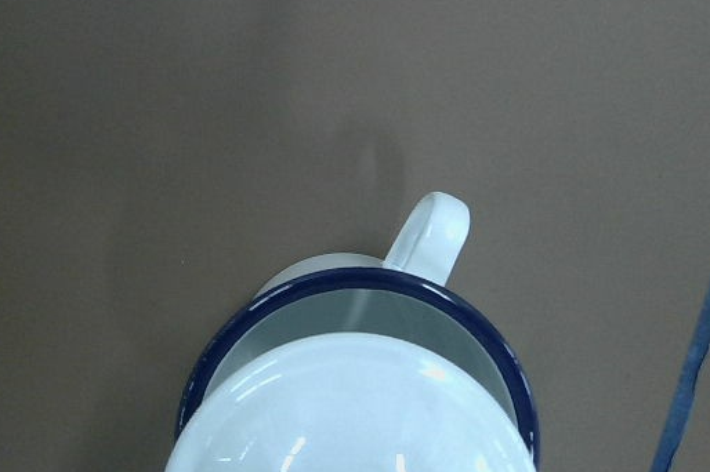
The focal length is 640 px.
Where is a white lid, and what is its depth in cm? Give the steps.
Position in the image: (354, 428)
Edge pixels: (183, 431), (517, 431)
Apparent size = 517 - 183 = 334 px
True size ≈ 8.3 cm
Distance from the camera = focal length * true size / apparent size = 640 * 8.3 / 334 = 15.9 cm
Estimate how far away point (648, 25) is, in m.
0.287
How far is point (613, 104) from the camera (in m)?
0.289
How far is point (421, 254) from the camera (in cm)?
21.7
